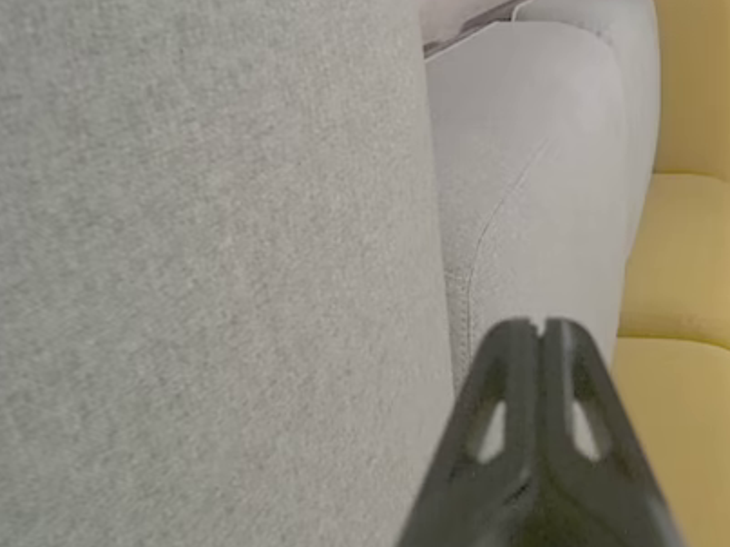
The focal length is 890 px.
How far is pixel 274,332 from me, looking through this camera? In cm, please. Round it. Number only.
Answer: 24
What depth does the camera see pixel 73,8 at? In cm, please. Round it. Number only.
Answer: 17
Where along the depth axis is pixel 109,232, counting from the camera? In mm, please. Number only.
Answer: 179
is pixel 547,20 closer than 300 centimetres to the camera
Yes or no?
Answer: Yes
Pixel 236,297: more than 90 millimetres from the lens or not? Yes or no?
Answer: Yes
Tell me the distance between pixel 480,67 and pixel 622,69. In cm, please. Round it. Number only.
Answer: 63
